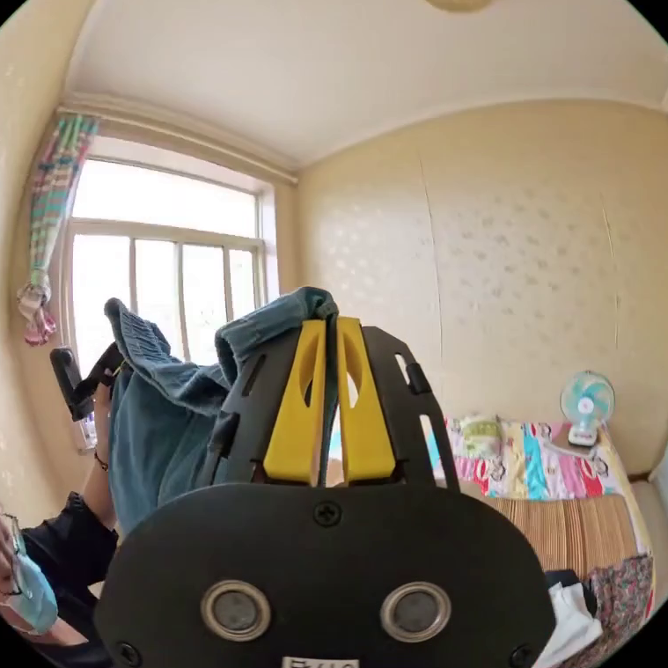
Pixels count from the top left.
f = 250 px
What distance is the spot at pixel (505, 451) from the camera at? approx. 1.47 metres
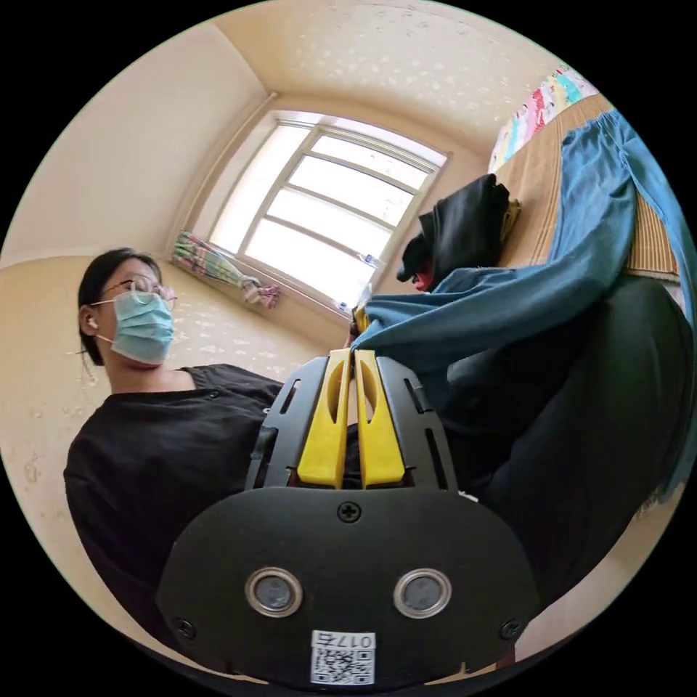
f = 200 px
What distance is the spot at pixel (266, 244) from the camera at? approx. 2.09 metres
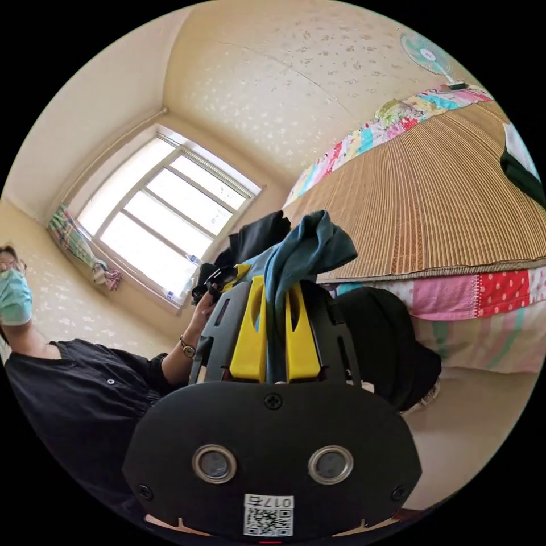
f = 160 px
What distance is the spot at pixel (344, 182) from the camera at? approx. 0.76 metres
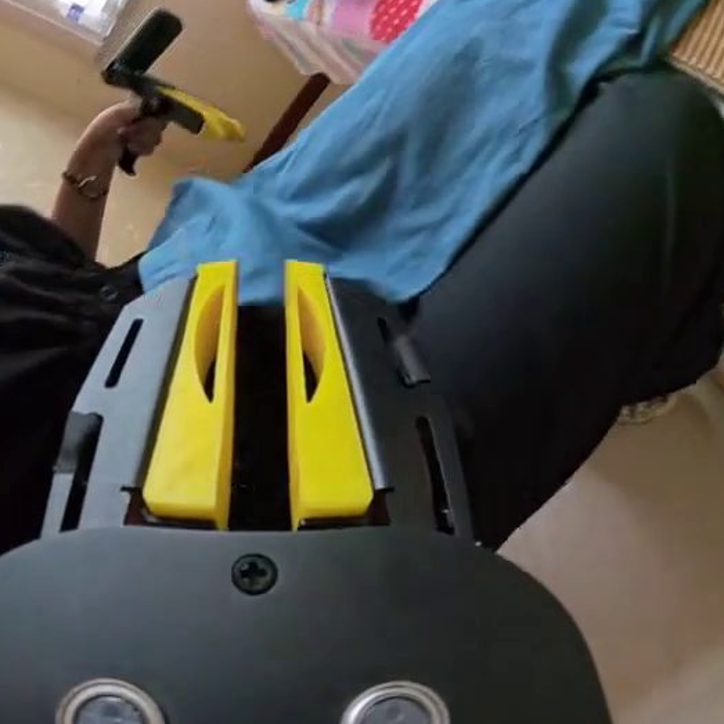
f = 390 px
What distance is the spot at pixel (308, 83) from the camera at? approx. 1.70 metres
